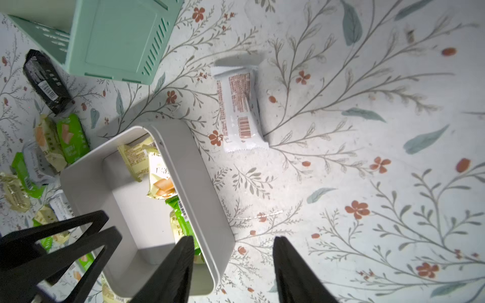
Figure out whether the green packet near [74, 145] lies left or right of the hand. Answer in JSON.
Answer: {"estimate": "left"}
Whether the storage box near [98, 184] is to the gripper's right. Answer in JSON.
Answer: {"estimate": false}
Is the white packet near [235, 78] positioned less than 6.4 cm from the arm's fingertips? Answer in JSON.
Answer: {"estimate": false}
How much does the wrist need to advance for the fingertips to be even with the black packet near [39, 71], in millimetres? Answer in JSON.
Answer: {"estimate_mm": 221}
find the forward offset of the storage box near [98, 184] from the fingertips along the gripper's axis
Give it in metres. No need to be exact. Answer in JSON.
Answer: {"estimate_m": 0.15}
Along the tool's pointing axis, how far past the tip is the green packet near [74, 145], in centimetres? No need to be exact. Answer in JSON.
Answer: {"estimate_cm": 19}
